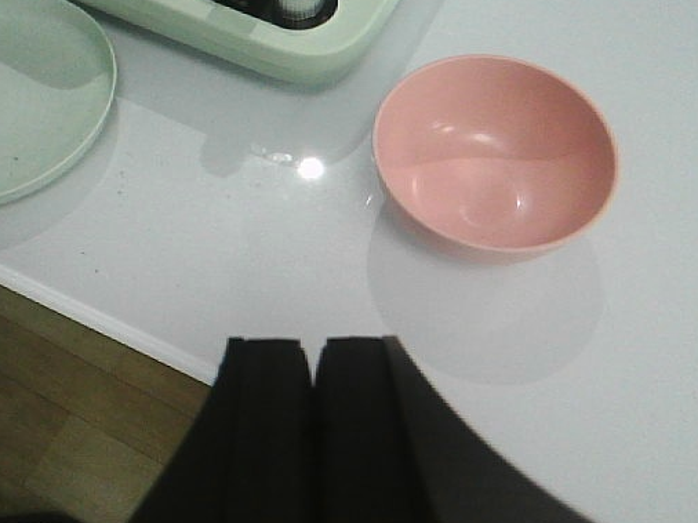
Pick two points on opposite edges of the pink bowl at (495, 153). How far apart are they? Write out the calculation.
Actual size ~ 13.3 cm
Edges: (391, 90), (595, 218)
Apparent size = sqrt((595 - 391)**2 + (218 - 90)**2) = 241 px
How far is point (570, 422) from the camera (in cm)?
35.9
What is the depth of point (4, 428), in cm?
112.1
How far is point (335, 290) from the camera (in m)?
0.40
